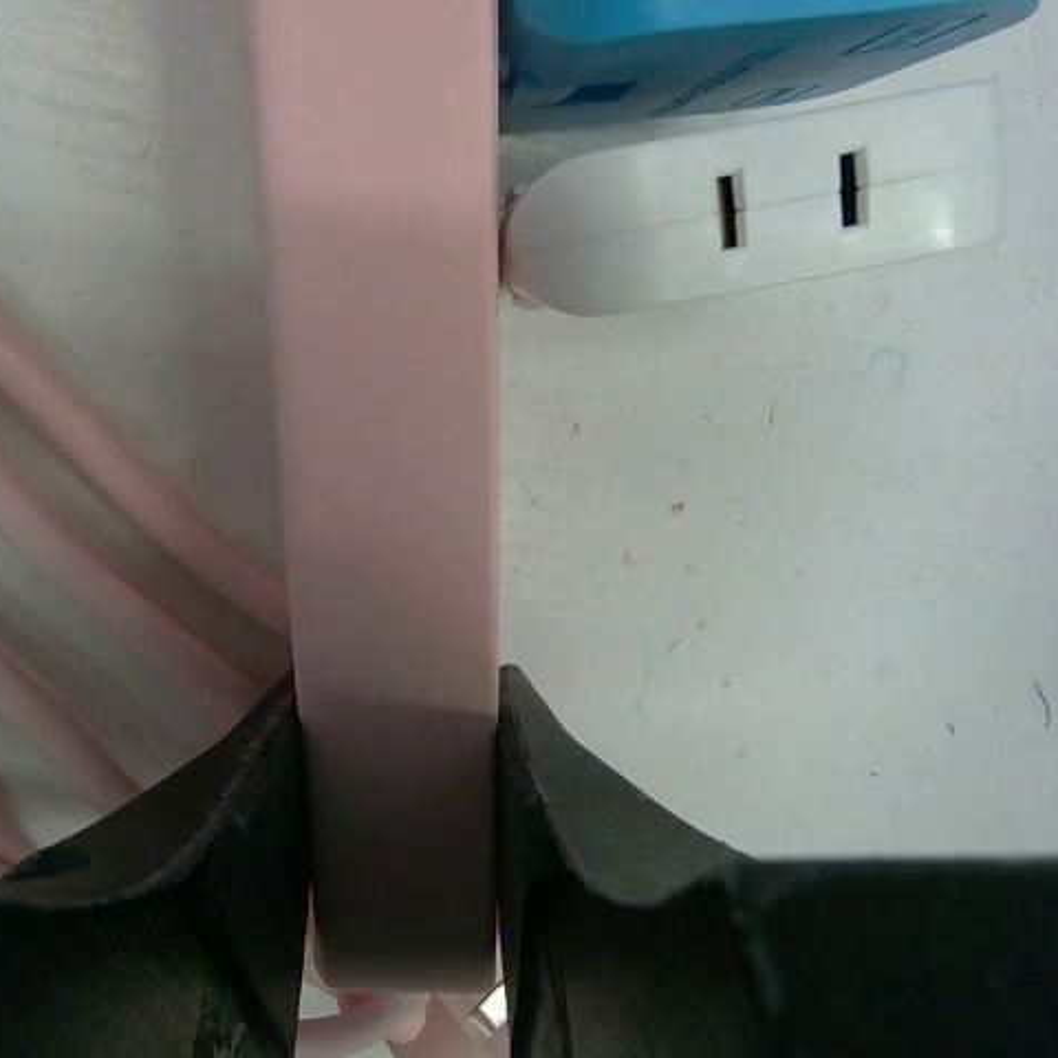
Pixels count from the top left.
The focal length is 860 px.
0.03 m wide hole, the white adapter at pixel (843, 188) pass or not
Write 1 for yes and 0 for no.
Answer:
1
Check the length of the white adapter at pixel (843, 188). Reply in plain English.
Answer:
It measures roughly 0.05 m.
